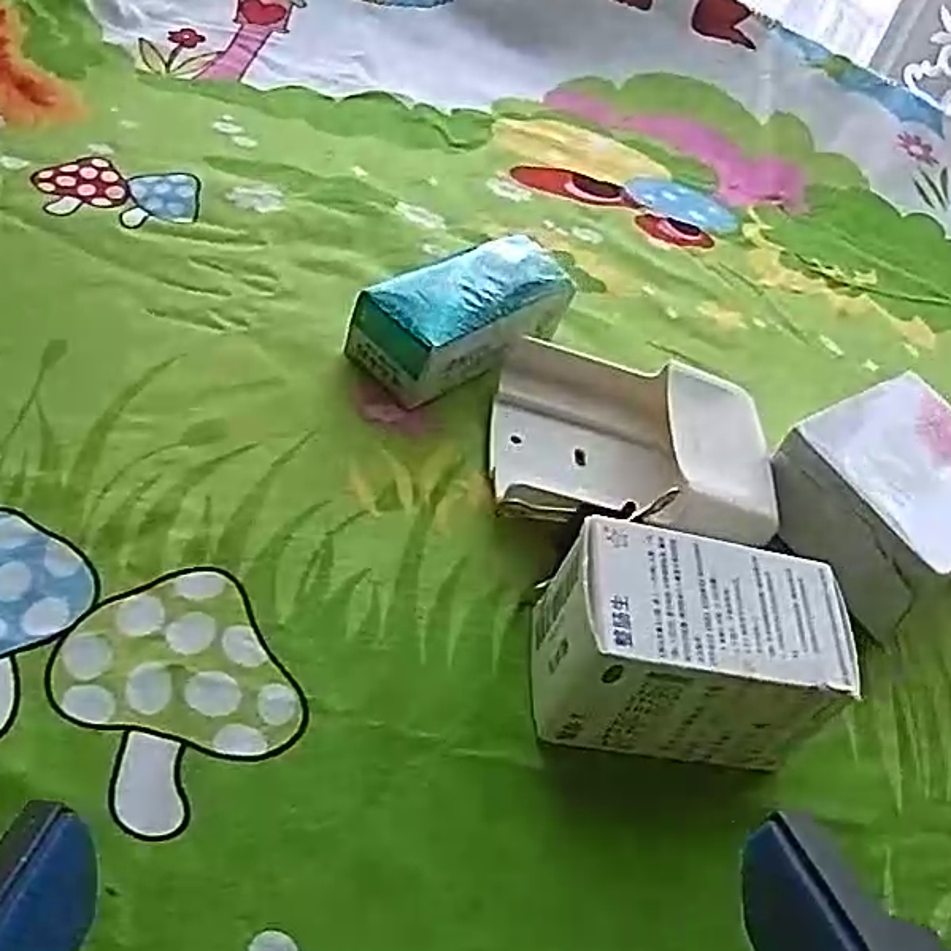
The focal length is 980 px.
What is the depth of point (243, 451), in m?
0.262
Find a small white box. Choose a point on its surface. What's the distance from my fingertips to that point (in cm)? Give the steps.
Where the fingertips would meet: pixel (412, 803), depth ≈ 13.1 cm
Small white box: pixel (666, 643), depth ≈ 20.4 cm
Forward = object depth − fingertip depth = 20.4 − 13.1 = 7.3 cm
Right of the fingertips ≈ 5.4 cm
Down from the fingertips ≈ -1.4 cm
Straight-line distance = √(forward² + right² + down²) = √(7.3² + 5.4² + (-1.4)²) = 9.2 cm
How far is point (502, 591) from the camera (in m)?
0.254
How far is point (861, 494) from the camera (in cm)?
26.3
